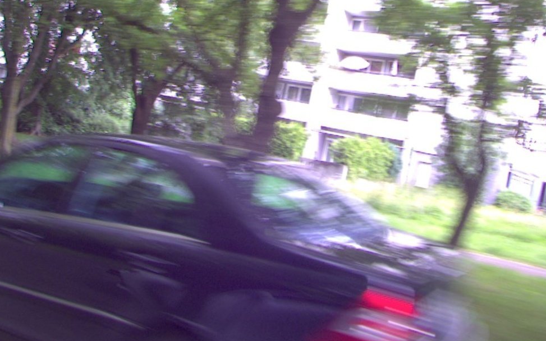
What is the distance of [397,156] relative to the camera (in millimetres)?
32461

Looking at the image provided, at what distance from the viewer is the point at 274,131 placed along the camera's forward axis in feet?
18.5

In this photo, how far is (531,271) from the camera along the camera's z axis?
32.5 feet

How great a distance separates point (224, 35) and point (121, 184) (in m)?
5.54

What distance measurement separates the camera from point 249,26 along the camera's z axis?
21.1 feet

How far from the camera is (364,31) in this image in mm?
38270

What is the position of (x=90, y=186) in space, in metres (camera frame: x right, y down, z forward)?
(-0.97, 0.08, 3.06)

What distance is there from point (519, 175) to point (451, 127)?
31.6 metres

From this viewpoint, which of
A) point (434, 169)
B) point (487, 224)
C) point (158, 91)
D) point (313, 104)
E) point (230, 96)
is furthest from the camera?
point (313, 104)

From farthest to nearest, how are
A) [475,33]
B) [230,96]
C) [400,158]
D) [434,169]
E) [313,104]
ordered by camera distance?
[313,104] > [400,158] > [434,169] > [475,33] > [230,96]

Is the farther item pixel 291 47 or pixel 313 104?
pixel 313 104

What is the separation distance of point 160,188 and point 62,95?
99.3ft

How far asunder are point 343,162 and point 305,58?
17336 mm

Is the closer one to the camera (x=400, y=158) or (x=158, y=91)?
(x=158, y=91)

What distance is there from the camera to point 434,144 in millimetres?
33864

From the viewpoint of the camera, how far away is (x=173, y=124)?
18442 millimetres

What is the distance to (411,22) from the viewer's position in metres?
7.39

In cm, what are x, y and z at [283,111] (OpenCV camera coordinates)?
(11, -59, 571)

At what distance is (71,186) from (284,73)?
9.58ft

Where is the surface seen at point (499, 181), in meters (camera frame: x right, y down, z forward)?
(13.24, 0.64, 31.55)

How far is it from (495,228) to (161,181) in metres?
12.7

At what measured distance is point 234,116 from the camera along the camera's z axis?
19.7 feet
